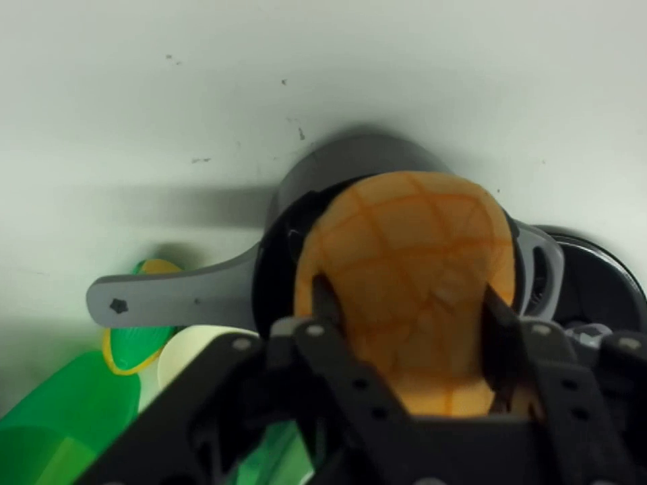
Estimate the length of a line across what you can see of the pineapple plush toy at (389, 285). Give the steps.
Real size ≈ 5.8 cm
Opposite edges: (298, 266), (482, 305)
Apparent size = √((482 − 298)² + (305 − 266)²) = 188 px
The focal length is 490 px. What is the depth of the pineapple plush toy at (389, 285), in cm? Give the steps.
Distance = focal length × real size / apparent size = 490 × 5.8 / 188 = 15.1 cm
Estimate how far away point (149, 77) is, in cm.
25.8
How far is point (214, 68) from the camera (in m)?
0.254
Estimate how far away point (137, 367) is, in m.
0.286
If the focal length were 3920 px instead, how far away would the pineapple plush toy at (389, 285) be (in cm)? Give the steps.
Distance = focal length × real size / apparent size = 3920 × 5.8 / 188 = 120.9 cm
